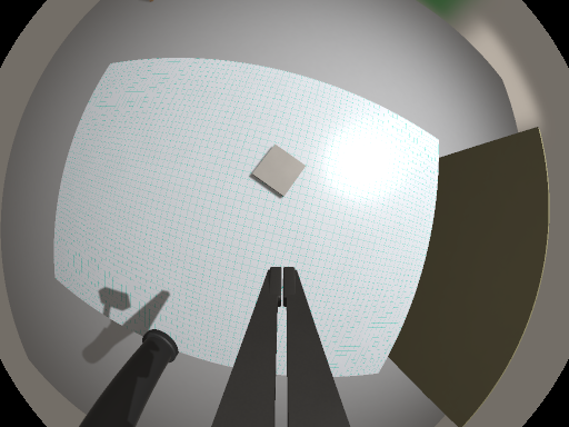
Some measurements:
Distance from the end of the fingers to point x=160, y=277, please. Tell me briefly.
Point x=160, y=277 is 35.1 centimeters away.
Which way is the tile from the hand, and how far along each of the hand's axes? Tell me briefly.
Should be 0.8 centimeters to the left, 0.4 centimeters up and 26.9 centimeters forward.
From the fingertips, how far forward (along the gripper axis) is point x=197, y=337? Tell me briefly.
Estimated 11.7 centimeters.
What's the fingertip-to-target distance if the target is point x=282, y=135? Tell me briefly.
Estimated at 31.7 centimeters.
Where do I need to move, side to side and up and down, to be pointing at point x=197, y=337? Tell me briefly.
Roughly 18.7 centimeters to the left and 30.7 centimeters down.
